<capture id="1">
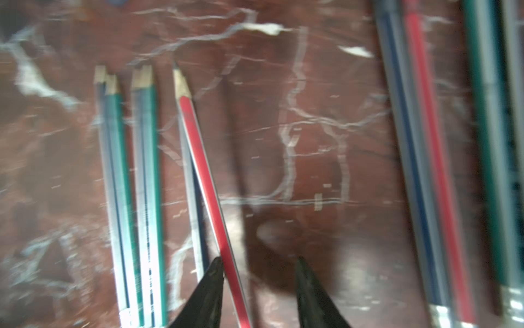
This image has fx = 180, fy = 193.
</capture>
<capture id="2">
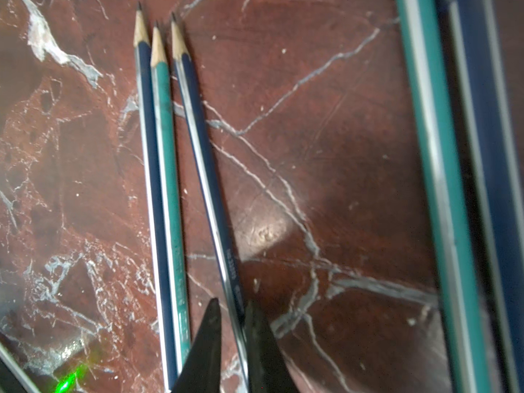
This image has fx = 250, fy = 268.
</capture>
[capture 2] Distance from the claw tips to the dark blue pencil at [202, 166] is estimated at five centimetres.
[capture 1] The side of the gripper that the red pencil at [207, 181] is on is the left.
